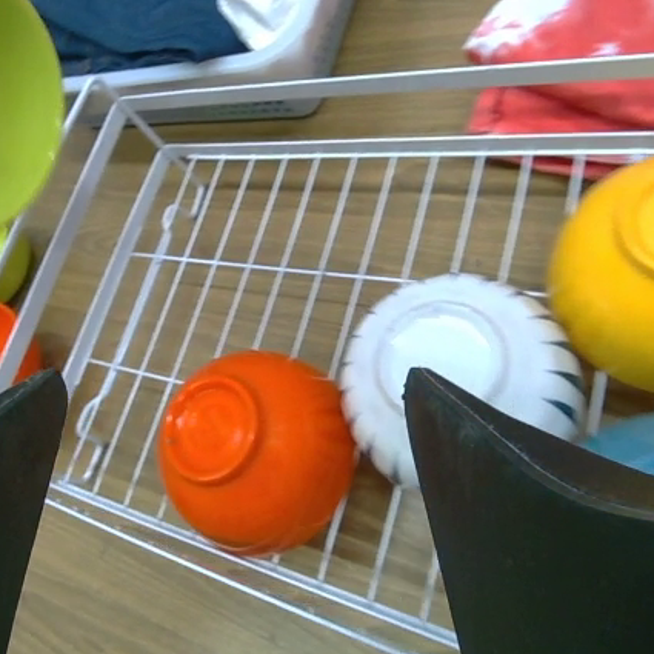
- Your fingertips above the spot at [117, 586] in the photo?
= yes
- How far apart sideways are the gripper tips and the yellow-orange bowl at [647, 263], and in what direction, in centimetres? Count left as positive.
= -15.8
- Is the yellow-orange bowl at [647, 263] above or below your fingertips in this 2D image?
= above
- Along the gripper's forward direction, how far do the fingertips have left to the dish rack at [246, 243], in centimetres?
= 25.2
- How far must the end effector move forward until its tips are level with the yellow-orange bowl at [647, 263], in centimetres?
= 8.0
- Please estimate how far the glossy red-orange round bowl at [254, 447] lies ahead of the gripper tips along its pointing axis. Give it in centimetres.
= 5.0
